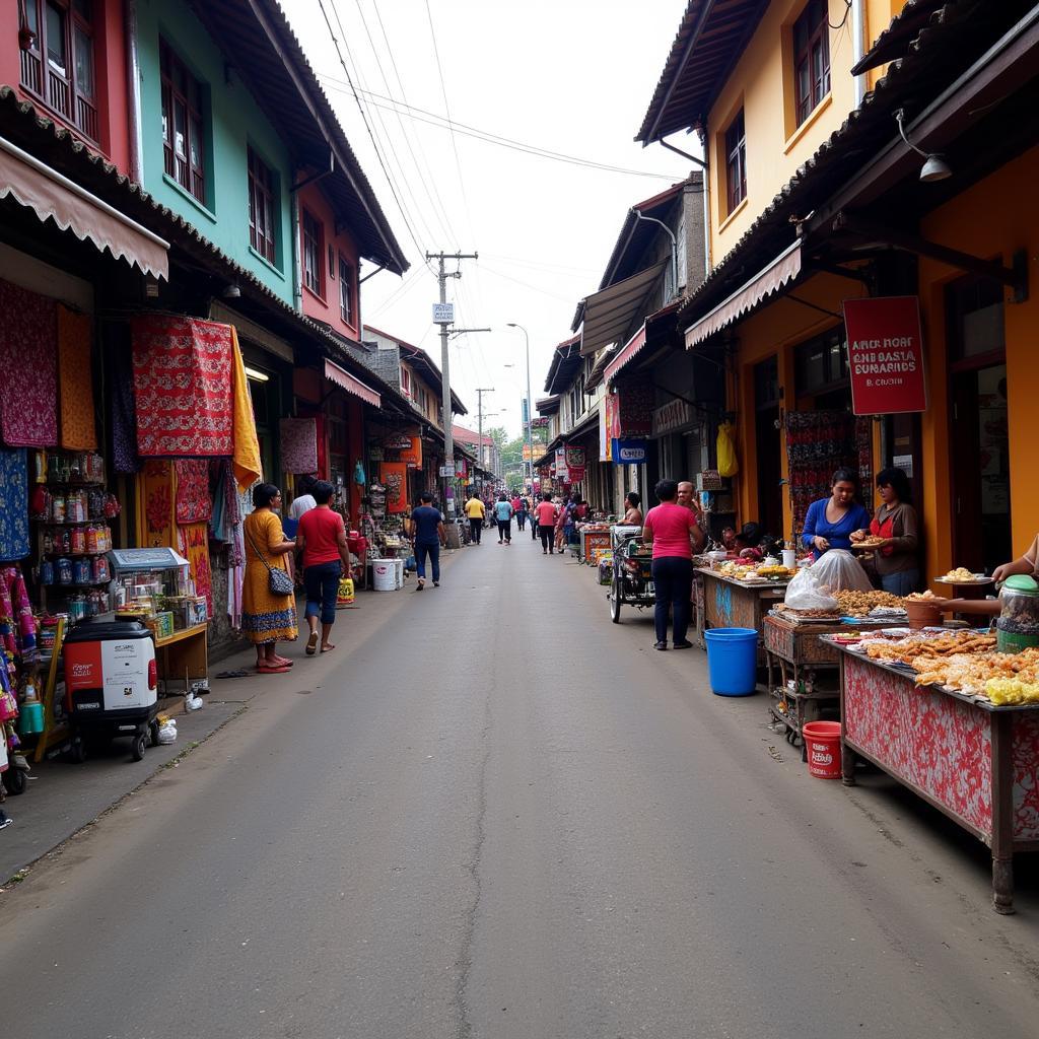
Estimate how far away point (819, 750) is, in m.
5.738
